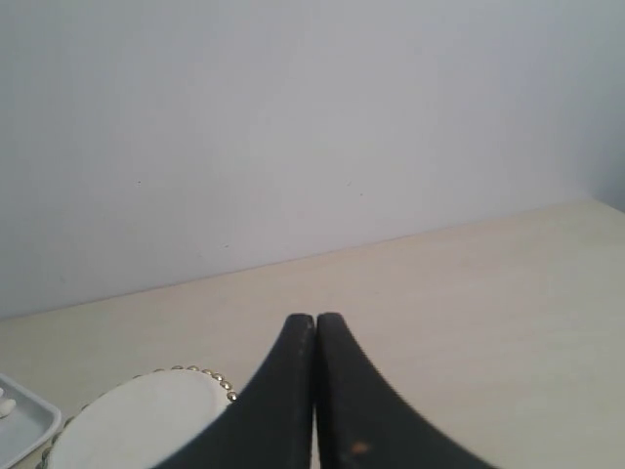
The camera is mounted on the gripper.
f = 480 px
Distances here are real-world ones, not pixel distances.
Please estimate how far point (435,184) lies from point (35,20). Roughly 0.520 m
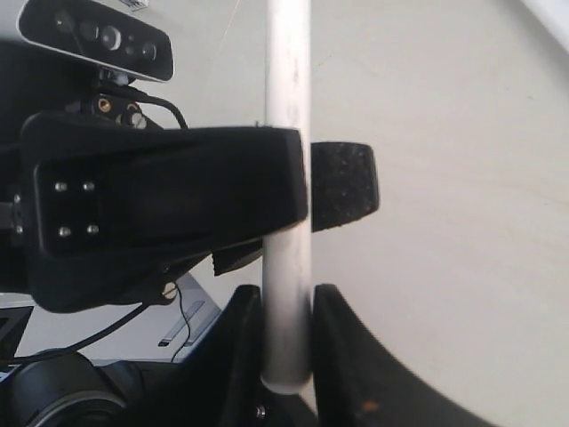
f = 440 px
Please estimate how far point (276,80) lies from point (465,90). Roughly 0.222 m
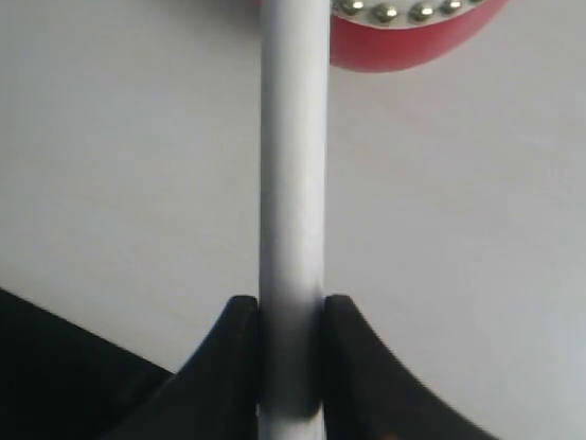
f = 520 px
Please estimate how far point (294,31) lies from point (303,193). Roughly 0.031 m
